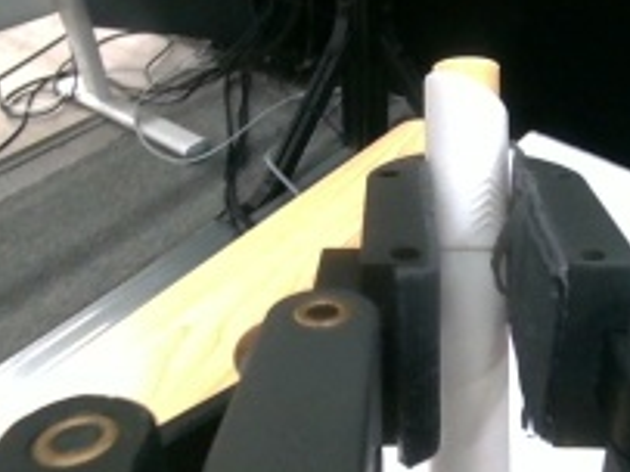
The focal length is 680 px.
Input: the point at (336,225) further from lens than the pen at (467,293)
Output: yes
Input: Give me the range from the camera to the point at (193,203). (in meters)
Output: 1.48 m
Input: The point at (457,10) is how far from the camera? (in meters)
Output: 1.24 m
